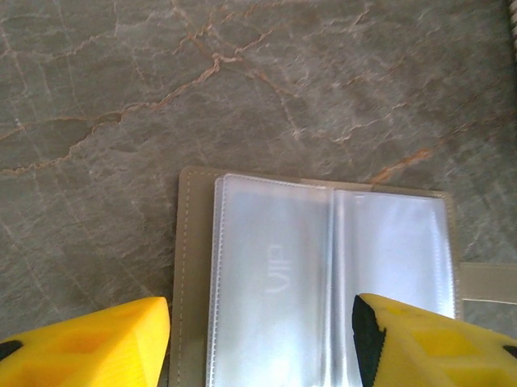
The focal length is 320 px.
Input: For alignment with the open card holder at column 323, row 266, what lateral step should the arm take?
(A) left by 3.0 cm
(B) right by 3.0 cm
Output: (B)
Input: Would a 3 cm advance of the TCP along its approach vector fall short of the open card holder at column 323, row 266?
(A) No
(B) Yes
Output: (B)
